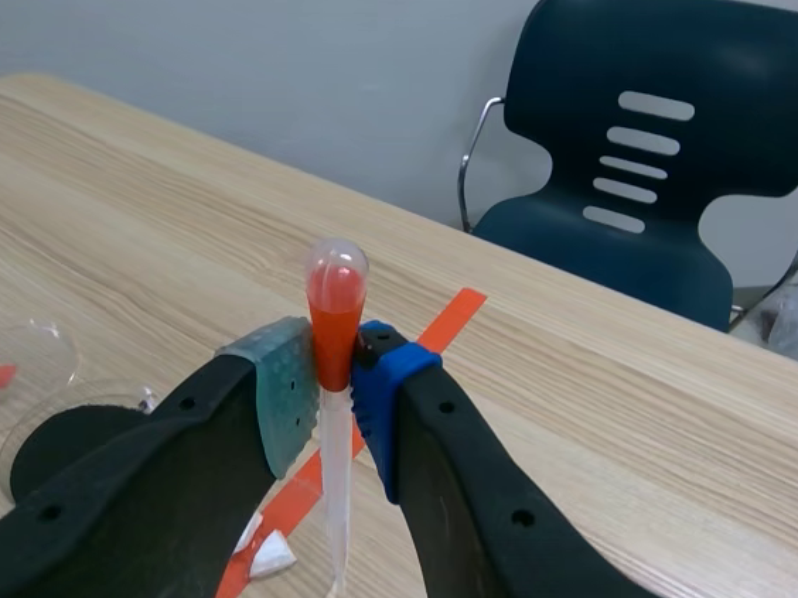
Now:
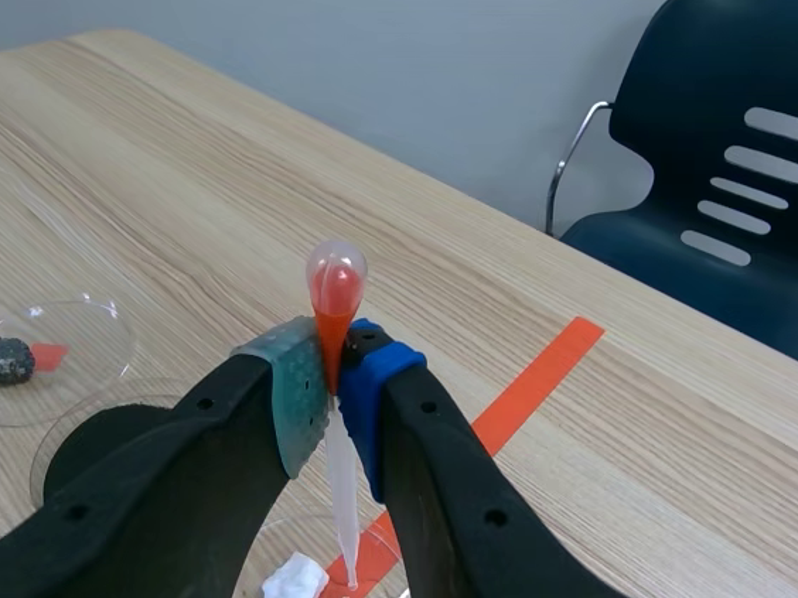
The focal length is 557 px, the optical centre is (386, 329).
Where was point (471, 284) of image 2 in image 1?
[372, 271]
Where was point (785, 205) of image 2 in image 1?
[665, 175]
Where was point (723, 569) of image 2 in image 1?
[583, 470]
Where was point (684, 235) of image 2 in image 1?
[585, 211]
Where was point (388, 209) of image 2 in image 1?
[296, 215]
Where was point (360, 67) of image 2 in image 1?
[270, 85]
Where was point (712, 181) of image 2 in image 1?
[601, 160]
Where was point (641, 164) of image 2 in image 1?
[539, 151]
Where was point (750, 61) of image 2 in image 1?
[615, 51]
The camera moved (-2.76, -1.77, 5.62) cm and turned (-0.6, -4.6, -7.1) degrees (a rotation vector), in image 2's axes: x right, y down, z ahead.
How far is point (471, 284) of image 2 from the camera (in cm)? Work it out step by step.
Same point in image 1: (372, 271)
Lens distortion: small
Corrected for the turn = (372, 271) rotated by (0.6, 4.6, 7.1) degrees = (424, 266)
Shift in x = 424 - 471 = -47 px
Pixels from centre = 424 - 386 = 38 px
Depth = (focal length * move right - pixels from centre * move ahead) / shift = (557 * (-2.76) - 38 * 5.62) / (-47) = (-1537.32 - 213.56) / (-47) = -1750.88 / (-47) = 37.3 cm
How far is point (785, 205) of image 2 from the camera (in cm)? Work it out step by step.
Same point in image 1: (665, 175)
Lens distortion: too large to triangulate
Estimated depth ≈ 78.3 cm
